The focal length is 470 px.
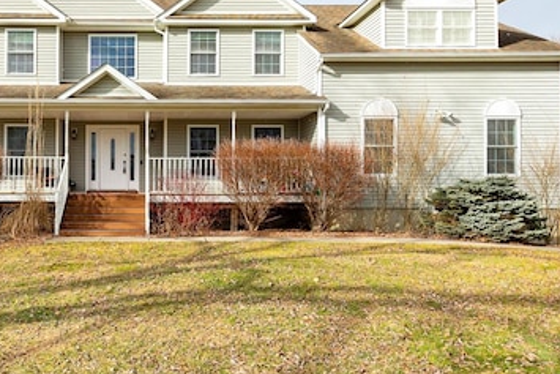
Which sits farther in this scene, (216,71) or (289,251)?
(216,71)

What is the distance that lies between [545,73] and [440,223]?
5669 mm

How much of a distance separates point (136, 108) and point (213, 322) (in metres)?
8.37

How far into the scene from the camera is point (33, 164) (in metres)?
10.7

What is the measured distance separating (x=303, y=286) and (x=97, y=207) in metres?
7.53

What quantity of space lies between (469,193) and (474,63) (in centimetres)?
398

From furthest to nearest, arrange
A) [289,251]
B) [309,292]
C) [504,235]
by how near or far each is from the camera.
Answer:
[504,235]
[289,251]
[309,292]

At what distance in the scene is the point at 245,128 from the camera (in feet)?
51.0

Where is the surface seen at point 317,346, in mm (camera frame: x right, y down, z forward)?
(358, 1681, 5277)

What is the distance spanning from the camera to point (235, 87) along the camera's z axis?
15.0 meters

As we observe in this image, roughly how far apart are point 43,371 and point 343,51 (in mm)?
11873

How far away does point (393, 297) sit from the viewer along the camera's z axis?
7.09 m

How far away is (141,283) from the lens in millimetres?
7130

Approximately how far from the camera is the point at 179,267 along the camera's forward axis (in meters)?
8.22

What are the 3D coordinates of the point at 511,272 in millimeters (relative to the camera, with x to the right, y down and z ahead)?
(3846, 1422, 9059)

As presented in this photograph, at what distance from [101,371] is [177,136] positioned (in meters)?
11.3

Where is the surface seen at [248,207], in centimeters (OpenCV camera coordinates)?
(-86, 51, 1210)

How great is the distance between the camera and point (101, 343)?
4.95 m

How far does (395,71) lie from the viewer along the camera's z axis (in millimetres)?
14450

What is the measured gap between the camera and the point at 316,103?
44.5 feet

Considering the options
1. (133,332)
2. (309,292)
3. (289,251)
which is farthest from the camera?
(289,251)

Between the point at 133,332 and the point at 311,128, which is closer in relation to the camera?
the point at 133,332

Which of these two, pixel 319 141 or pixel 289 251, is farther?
pixel 319 141
